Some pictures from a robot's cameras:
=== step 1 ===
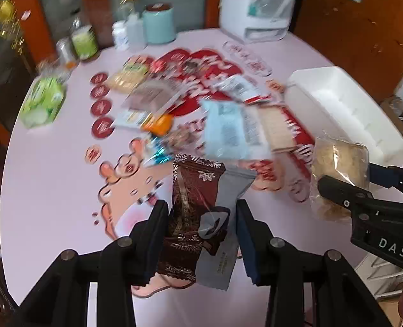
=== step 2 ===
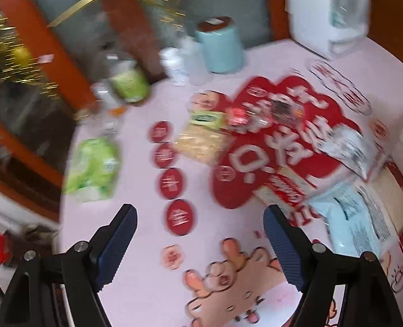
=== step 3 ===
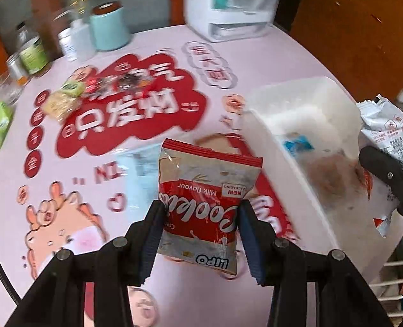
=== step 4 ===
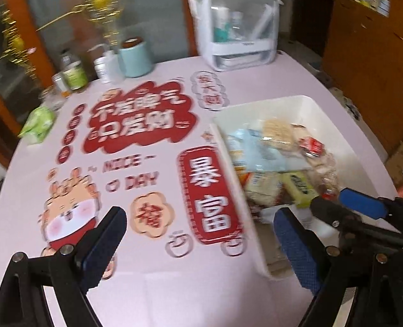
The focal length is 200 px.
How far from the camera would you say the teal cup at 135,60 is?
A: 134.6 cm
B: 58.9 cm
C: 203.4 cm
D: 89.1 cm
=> B: 58.9 cm
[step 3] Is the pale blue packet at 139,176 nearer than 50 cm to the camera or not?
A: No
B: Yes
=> B: Yes
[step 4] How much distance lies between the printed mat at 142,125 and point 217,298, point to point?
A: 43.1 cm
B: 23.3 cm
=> A: 43.1 cm
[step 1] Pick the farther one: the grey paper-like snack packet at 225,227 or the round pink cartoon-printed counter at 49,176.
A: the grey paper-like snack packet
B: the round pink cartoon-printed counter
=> B: the round pink cartoon-printed counter
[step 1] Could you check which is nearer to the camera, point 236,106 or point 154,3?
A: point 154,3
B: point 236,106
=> B: point 236,106
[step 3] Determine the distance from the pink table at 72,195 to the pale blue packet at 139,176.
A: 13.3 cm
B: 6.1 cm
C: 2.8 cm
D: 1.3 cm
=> A: 13.3 cm
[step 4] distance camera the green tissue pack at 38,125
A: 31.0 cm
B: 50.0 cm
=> B: 50.0 cm
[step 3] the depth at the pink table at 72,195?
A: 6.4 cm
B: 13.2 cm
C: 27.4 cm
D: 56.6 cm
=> C: 27.4 cm
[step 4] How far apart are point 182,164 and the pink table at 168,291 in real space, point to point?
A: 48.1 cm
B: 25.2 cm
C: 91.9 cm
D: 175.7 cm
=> B: 25.2 cm
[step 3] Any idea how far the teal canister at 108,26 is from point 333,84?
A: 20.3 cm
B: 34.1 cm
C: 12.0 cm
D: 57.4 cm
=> D: 57.4 cm
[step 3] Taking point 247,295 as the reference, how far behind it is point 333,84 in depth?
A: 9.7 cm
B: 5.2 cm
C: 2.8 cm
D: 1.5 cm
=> A: 9.7 cm
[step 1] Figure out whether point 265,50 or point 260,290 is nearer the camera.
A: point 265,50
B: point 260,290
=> B: point 260,290
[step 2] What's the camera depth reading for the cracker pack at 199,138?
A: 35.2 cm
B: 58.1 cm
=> A: 35.2 cm
